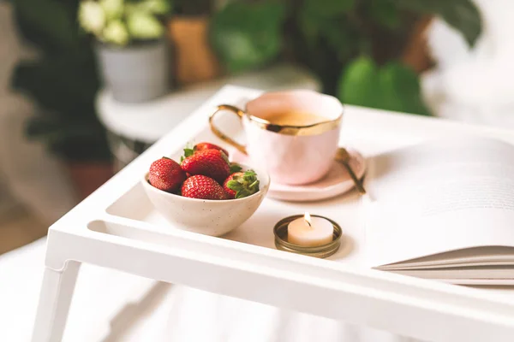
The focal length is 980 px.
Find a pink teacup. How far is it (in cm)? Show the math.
Position in the image: (286, 139)
Endpoints: (209, 120), (337, 141)
Size in pixels = √((337 − 209)² + (141 − 120)²) = 130 px
Physical size ≈ 12.3 cm
Depth = focal length × physical size ÷ size in pixels = 980 × 12.3 ÷ 130 = 92.7 cm
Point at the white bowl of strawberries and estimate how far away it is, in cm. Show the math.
Position in the image: (205, 191)
Endpoints: (143, 184), (265, 196)
Size in pixels = √((265 − 143)² + (196 − 184)²) = 123 px
Physical size ≈ 10.5 cm
Depth = focal length × physical size ÷ size in pixels = 980 × 10.5 ÷ 123 = 83.7 cm
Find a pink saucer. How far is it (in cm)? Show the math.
Position in the image: (319, 186)
Endpoints: (236, 161), (362, 174)
Size in pixels = √((362 − 236)² + (174 − 161)²) = 127 px
Physical size ≈ 12.1 cm
Depth = focal length × physical size ÷ size in pixels = 980 × 12.1 ÷ 127 = 93.4 cm
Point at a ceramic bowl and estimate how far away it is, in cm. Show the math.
Position in the image: (206, 209)
Endpoints: (157, 209), (259, 204)
Size in pixels = √((259 − 157)² + (209 − 204)²) = 102 px
Physical size ≈ 8.7 cm
Depth = focal length × physical size ÷ size in pixels = 980 × 8.7 ÷ 102 = 83.6 cm
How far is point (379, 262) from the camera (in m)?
0.80
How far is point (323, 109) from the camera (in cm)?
98.1
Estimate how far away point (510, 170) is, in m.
0.91
